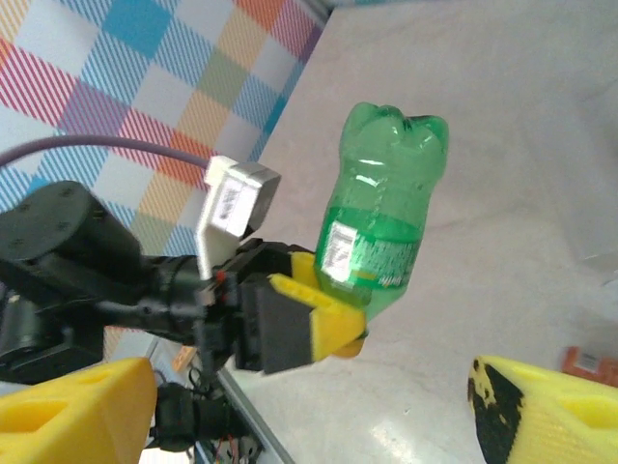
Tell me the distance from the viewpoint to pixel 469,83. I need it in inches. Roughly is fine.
Roughly 20 in from the viewpoint.
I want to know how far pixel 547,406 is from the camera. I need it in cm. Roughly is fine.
Close to 6 cm.
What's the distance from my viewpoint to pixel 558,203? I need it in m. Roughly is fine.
Estimated at 0.39 m.
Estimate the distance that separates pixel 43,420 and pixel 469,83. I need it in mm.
That's roughly 564 mm.
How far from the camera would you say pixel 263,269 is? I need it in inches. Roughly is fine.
I'd estimate 10 in.
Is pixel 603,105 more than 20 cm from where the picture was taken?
yes
